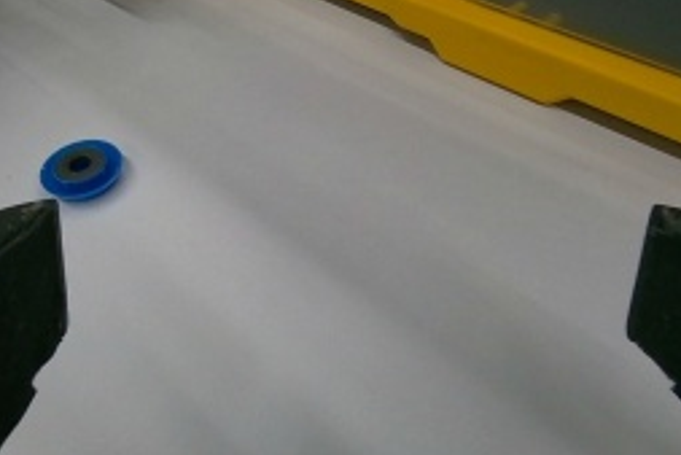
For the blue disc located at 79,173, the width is 1.1 in.
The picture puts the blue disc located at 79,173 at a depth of 8.2 in.
